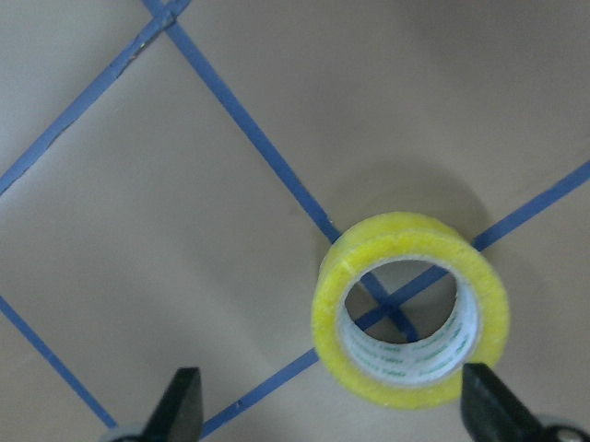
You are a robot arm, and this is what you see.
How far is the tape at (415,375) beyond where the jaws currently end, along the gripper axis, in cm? Close to 11.4 cm.
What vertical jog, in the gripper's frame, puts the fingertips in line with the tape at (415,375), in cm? Move the gripper 5.6 cm down.
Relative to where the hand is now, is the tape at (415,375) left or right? Easy: right.
